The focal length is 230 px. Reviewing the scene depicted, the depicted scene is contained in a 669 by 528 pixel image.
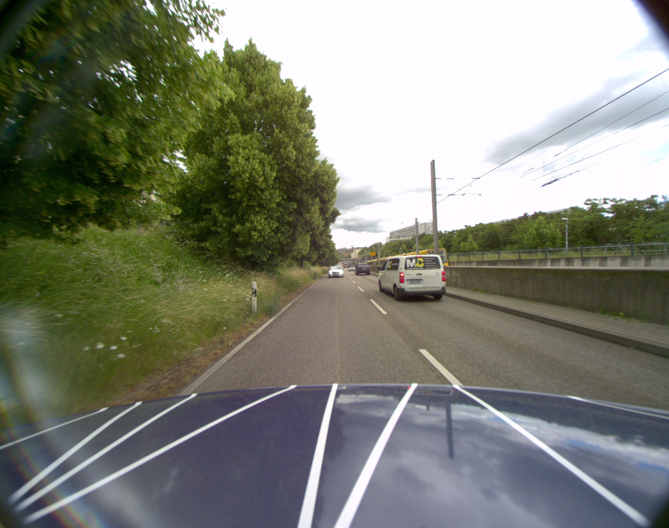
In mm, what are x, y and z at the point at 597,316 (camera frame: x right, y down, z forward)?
(6085, 1158, 5461)

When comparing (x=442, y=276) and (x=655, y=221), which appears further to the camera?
(x=655, y=221)

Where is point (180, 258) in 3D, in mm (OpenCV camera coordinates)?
(-5961, -290, 9022)

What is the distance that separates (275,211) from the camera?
38.3 feet

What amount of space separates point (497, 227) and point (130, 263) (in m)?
75.6

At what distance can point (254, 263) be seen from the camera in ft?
47.4

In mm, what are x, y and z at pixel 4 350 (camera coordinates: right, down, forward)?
(-3654, 922, 2590)

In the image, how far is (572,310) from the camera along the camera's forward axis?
6040mm

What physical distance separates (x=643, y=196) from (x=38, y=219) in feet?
233

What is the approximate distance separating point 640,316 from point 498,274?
4.07m

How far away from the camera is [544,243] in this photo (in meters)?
26.7

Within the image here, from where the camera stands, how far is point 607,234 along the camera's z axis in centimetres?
4136

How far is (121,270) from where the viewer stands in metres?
6.01

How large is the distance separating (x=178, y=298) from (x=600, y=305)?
10.1m

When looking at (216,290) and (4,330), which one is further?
(216,290)

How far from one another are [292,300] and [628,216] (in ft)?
188

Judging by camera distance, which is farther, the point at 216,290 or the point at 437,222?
the point at 437,222

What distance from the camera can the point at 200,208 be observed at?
10694 mm

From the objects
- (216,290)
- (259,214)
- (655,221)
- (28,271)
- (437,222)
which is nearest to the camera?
(28,271)

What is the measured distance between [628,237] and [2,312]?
63975 mm

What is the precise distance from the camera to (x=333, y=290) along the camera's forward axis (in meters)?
14.8

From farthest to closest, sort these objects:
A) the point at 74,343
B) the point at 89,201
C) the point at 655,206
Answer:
the point at 655,206 → the point at 74,343 → the point at 89,201

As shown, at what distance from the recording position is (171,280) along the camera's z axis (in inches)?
309
